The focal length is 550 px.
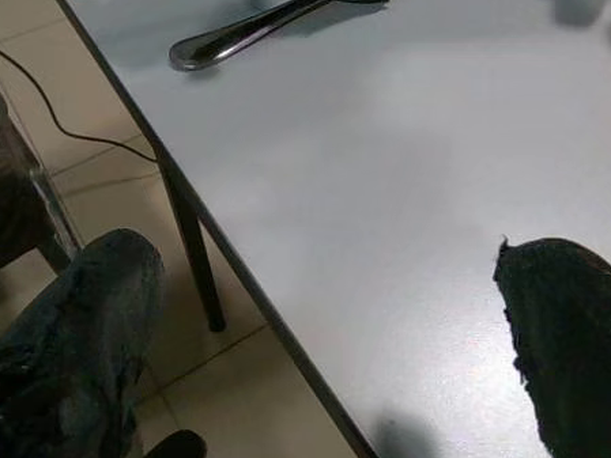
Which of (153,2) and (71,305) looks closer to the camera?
(71,305)

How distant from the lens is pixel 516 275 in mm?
95

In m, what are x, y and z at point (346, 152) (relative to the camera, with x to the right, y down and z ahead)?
(0.015, -0.027, 0.199)

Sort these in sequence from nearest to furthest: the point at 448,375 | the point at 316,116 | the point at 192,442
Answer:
the point at 448,375 < the point at 316,116 < the point at 192,442

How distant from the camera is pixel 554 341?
0.082 meters

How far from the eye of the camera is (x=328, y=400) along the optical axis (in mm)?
155

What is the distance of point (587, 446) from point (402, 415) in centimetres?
7.8

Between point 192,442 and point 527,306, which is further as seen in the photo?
point 192,442

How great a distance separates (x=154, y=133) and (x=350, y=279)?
0.097 metres

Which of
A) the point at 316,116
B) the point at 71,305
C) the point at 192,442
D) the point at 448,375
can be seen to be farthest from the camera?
the point at 192,442

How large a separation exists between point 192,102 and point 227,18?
0.053m

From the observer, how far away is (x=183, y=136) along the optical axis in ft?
0.680

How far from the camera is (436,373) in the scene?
0.154 meters

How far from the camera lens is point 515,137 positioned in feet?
0.652

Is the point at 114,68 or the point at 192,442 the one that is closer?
the point at 114,68

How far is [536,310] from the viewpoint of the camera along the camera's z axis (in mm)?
86

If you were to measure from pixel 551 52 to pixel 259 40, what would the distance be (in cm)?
12.0

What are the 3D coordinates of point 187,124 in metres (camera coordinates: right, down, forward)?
(-0.045, -0.040, 0.210)

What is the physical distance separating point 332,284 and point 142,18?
15.8 centimetres

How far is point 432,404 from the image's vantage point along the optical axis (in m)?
0.149

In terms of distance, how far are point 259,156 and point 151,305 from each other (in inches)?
4.42

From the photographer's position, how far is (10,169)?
554 millimetres

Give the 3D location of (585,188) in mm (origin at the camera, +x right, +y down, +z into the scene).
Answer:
(93, -14, 185)
